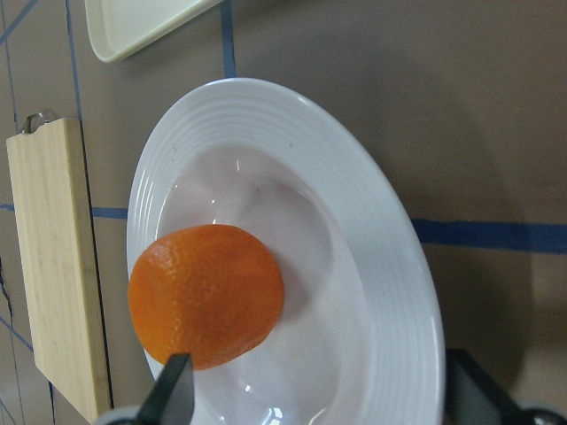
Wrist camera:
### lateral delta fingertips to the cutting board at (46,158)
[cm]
Left 27.7 cm.

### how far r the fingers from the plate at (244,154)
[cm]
Roughly 10.3 cm.

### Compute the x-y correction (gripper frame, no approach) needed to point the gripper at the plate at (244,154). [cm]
Left 3.2 cm, up 8.3 cm.

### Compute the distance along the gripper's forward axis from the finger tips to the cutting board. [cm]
Roughly 30.2 cm.

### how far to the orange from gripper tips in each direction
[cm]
Left 4.7 cm, up 2.3 cm, forward 2.4 cm.

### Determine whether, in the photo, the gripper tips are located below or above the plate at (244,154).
Below.

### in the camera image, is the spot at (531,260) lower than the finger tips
No.

